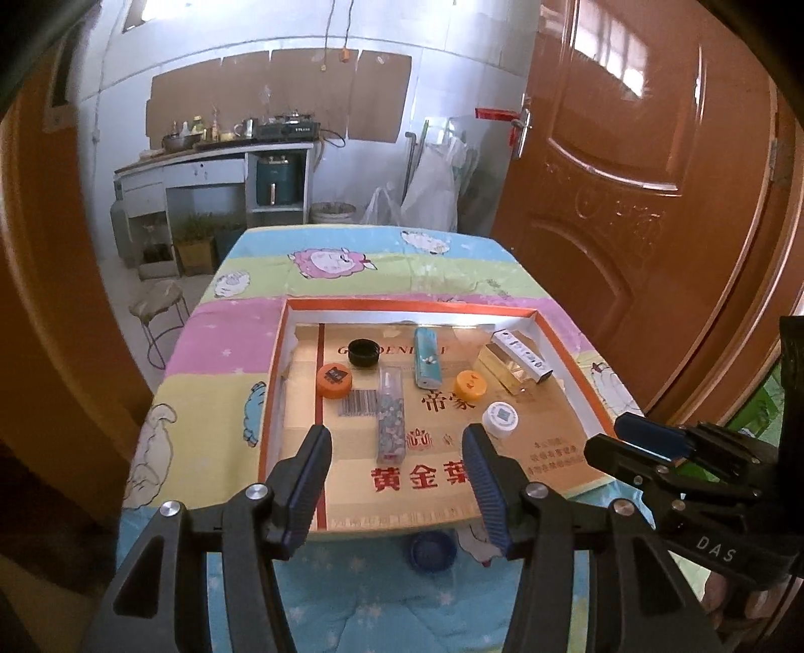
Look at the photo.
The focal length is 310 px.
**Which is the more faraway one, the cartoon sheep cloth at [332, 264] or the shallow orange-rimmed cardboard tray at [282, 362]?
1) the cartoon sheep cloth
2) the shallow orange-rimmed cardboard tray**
1

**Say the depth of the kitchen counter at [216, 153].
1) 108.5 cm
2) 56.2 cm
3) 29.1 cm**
1

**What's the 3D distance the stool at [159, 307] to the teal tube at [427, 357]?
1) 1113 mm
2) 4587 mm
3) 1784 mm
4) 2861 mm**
1

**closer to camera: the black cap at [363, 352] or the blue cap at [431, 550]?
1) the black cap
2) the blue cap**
2

